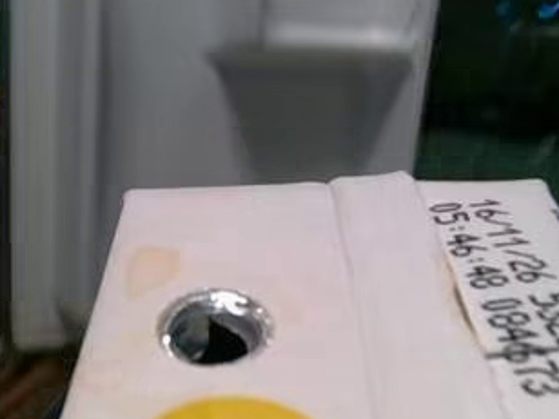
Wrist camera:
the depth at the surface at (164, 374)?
69 mm
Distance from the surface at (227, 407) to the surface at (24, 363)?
565 mm
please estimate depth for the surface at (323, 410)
68 mm
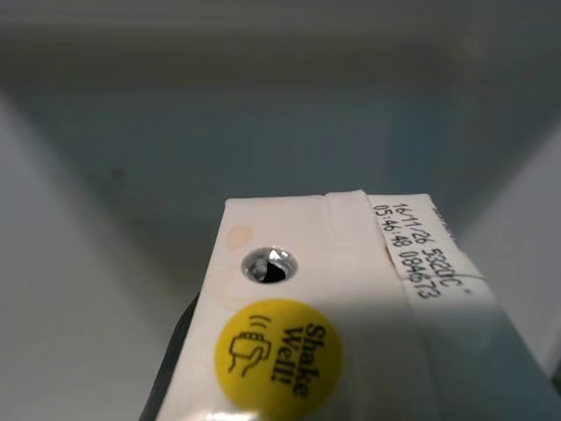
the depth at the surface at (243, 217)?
75 mm
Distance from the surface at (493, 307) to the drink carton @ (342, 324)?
27 mm
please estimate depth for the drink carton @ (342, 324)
66 mm
